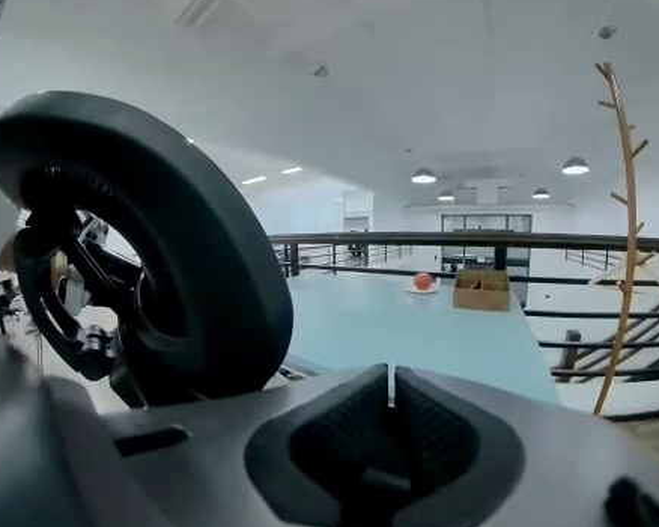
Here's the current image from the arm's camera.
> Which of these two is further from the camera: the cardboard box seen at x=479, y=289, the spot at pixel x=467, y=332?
cardboard box seen at x=479, y=289
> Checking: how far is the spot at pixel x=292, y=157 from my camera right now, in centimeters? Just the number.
370.2
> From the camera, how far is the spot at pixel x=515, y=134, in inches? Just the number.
142.2
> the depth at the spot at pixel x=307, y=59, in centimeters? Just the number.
285.3
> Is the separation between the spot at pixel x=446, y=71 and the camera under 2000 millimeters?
Nope
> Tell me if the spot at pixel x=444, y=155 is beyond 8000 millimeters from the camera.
Nope
